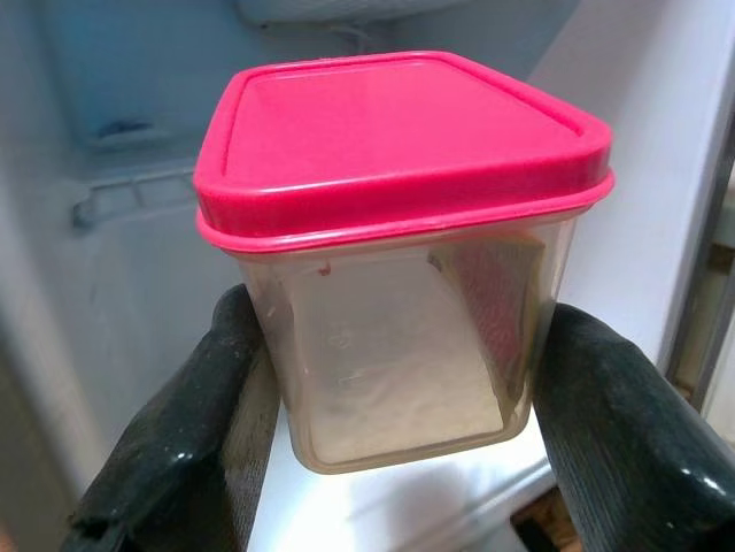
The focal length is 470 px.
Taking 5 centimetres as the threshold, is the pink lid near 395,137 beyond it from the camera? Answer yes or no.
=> Yes.
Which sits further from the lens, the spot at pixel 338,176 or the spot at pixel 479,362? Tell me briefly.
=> The spot at pixel 479,362 is the farther one.
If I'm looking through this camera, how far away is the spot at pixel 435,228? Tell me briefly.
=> It's 6.5 centimetres away.
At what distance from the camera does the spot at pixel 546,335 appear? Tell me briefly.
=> It's roughly 8.8 centimetres from the lens.
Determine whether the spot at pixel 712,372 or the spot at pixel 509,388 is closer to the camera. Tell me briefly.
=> Should be the spot at pixel 509,388.
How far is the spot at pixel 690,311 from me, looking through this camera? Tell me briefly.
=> Estimated at 31.4 centimetres.
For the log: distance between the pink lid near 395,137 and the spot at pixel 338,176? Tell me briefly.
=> Somewhere around 1.8 centimetres.
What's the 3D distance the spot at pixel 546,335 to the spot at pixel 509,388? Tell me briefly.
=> Straight line: 1.4 centimetres.
